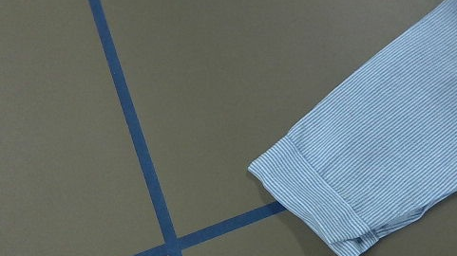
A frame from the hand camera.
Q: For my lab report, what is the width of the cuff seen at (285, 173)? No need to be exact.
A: about 36 mm
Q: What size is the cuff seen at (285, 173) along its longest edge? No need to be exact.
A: about 112 mm
